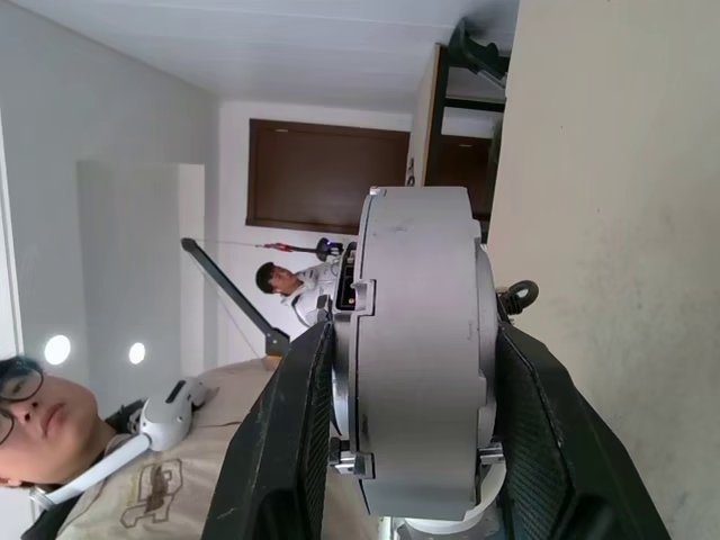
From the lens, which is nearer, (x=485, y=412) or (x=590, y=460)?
(x=590, y=460)

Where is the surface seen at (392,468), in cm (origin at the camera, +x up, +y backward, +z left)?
(-4.1, -9.0, -0.8)

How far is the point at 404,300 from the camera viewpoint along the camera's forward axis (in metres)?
0.090

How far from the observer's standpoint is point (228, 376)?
895 millimetres

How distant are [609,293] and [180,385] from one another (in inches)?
29.70

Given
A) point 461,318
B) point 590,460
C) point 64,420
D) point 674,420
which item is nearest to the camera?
point 590,460

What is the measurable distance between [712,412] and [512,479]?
0.621 ft

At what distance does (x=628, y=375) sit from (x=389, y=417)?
0.837ft

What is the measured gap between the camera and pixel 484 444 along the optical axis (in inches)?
3.53

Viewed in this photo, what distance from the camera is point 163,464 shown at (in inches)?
28.98

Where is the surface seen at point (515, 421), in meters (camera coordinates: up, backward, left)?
(-0.028, -0.080, -0.029)

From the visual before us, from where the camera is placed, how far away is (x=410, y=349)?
0.087 meters

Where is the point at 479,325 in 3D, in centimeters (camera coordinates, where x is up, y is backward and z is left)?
(-1.2, -8.9, -2.5)

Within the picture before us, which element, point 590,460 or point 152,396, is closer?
point 590,460

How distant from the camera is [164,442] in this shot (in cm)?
75.5

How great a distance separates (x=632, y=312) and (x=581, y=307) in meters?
0.066

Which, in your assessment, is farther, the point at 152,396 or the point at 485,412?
the point at 152,396

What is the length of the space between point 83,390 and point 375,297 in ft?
2.726

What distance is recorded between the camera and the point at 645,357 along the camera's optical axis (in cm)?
26.2

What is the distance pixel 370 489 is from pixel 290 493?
0.040 m

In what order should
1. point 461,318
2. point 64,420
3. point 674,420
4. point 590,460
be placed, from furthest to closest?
1. point 64,420
2. point 674,420
3. point 461,318
4. point 590,460

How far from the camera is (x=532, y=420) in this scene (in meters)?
0.073

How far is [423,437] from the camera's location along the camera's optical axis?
0.087 metres
